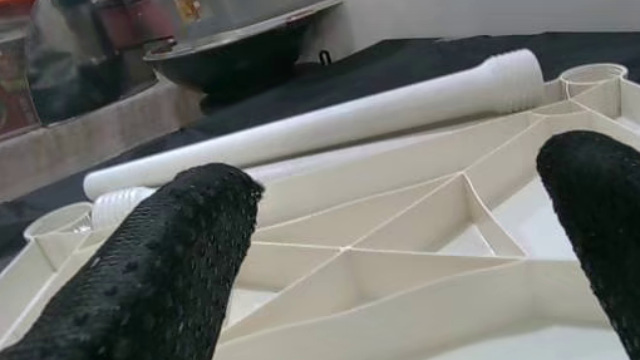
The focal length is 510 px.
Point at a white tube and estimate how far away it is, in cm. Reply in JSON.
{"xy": [506, 84], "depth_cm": 40.9}
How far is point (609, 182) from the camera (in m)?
0.08
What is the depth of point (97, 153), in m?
1.04
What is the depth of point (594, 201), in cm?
8.2
